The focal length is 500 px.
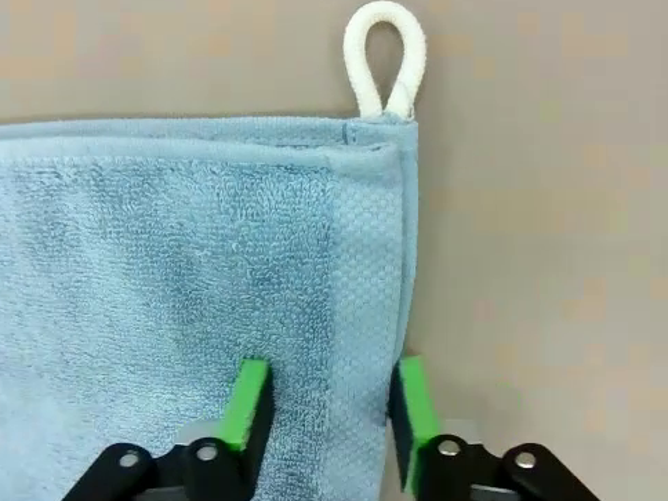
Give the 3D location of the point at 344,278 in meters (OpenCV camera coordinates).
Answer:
(0.003, 0.007, 0.128)

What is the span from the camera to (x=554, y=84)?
124 mm

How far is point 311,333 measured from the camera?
133 mm

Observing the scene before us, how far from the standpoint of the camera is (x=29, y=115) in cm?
12.6

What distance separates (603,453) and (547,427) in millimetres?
35

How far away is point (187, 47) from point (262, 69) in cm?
2.2

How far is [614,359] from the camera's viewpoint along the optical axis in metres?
0.152

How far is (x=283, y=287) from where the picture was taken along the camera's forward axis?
0.427ft

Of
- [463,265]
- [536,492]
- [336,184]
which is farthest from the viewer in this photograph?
[463,265]

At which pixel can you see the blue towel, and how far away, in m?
(126, 260), 0.132 m

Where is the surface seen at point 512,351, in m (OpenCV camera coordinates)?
(0.057, 0.032, 0.150)

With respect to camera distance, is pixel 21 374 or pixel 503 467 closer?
pixel 503 467

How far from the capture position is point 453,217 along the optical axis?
0.448ft

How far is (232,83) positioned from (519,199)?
8.5 centimetres

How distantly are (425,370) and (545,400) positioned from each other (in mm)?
47

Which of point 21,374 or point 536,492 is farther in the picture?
point 21,374

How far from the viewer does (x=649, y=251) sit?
5.49 inches

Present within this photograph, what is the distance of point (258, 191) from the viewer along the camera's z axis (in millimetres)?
123
